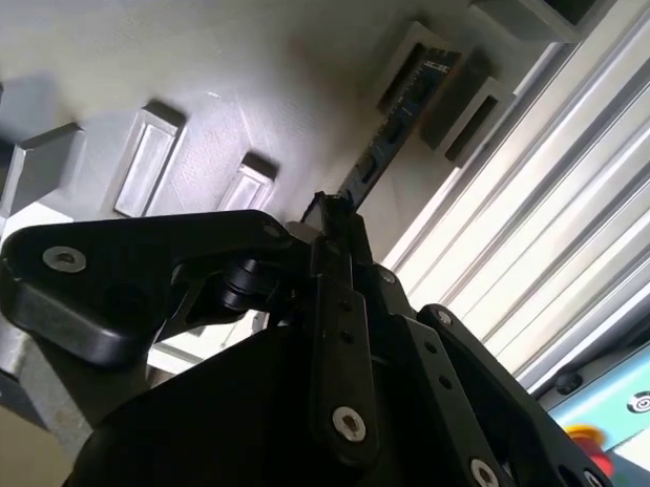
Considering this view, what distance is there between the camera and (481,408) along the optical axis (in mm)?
95

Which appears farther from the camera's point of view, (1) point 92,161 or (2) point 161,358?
(2) point 161,358

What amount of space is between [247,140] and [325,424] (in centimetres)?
15.3

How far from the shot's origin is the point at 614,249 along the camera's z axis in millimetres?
233

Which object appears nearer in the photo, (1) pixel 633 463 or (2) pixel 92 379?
(2) pixel 92 379

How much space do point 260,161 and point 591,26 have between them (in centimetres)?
13.7

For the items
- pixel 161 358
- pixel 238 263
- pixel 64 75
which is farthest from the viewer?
pixel 161 358

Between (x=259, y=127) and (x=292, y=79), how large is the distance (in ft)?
0.084

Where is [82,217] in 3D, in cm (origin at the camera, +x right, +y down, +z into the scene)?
(-12.1, -1.3, 20.4)

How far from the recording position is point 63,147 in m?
0.180

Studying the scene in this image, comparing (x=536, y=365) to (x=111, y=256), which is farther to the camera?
(x=536, y=365)

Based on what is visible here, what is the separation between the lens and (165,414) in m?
0.060

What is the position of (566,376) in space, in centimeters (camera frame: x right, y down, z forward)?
(15.8, 8.7, 27.0)

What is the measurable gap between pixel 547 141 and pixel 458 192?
0.048 meters

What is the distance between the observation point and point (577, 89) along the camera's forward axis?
0.630 ft

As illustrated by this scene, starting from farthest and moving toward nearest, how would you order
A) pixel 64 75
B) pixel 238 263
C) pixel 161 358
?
pixel 161 358
pixel 64 75
pixel 238 263

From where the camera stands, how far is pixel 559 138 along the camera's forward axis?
0.203 meters

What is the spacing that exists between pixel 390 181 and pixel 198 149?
92mm

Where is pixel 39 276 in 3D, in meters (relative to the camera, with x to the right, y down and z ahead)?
(-0.046, 0.005, 0.065)

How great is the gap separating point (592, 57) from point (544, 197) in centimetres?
6.8

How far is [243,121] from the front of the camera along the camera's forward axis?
0.611ft

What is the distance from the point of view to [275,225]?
0.115 m

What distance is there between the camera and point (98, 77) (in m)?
0.175
